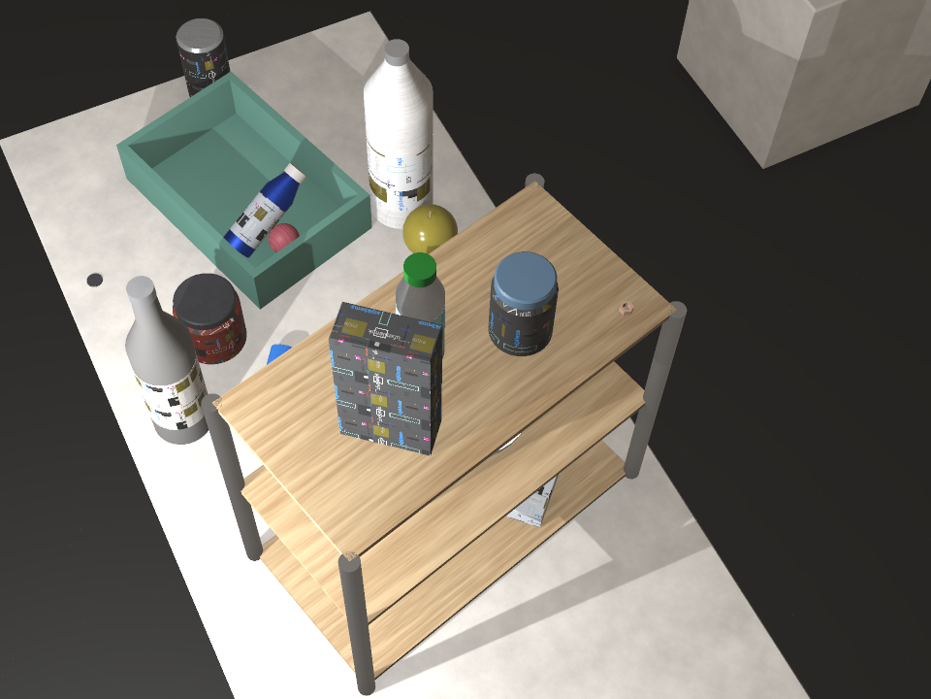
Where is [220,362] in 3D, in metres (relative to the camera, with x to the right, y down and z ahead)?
(-0.319, 0.017, 1.771)

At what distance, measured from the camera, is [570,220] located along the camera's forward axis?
4.735 ft

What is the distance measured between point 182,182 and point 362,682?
2.589ft

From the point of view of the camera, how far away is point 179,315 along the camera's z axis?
1701 mm

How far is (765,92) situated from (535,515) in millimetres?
1295

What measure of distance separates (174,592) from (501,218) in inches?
43.58

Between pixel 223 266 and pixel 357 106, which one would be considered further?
pixel 357 106

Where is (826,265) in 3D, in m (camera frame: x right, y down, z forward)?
(0.697, -0.162, 2.624)

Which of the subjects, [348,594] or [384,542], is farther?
[384,542]

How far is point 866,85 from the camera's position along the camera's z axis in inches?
104.90

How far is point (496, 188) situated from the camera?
2.70m

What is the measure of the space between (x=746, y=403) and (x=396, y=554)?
3.879ft

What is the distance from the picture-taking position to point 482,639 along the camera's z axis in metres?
1.59

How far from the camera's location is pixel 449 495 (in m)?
1.48

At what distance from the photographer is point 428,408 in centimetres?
121.5

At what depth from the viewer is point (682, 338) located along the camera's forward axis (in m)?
2.53

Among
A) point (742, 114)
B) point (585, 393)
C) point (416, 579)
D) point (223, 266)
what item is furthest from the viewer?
point (742, 114)
